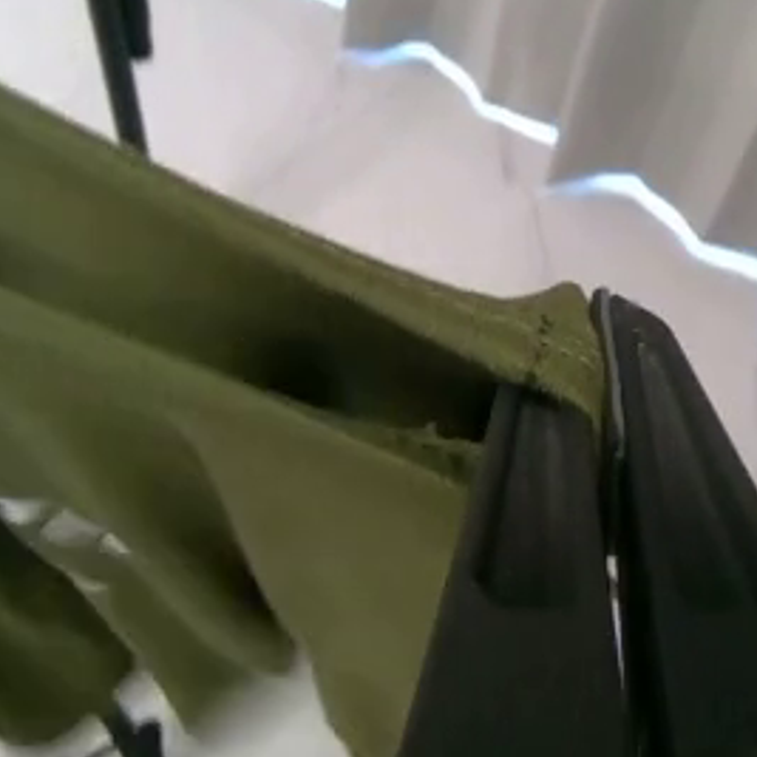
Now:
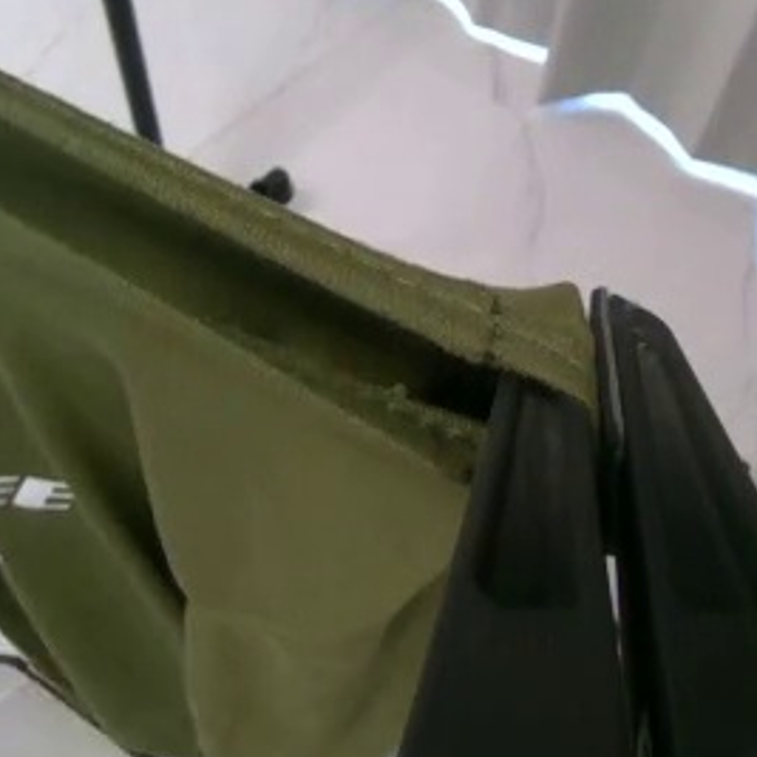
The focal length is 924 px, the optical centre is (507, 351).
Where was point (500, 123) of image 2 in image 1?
[508, 202]
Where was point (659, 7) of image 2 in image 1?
[671, 90]
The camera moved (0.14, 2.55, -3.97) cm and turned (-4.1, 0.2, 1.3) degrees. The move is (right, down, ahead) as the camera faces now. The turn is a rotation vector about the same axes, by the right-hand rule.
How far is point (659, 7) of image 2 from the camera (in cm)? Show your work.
Same point in image 1: (671, 90)
Lens distortion: small
With the camera's turn undone = (671, 90) rotated by (4.1, -0.2, -1.3) degrees = (665, 13)
Disparity in x = 665 - 659 = 6 px, too small to triangulate
Estimated depth: about 130.2 cm
